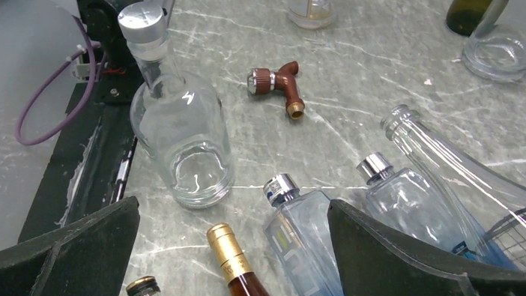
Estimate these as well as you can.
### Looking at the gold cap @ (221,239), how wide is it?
approximately 2.6 centimetres

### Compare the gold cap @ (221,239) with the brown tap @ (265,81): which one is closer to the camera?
the gold cap

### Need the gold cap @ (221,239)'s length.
approximately 5.9 centimetres

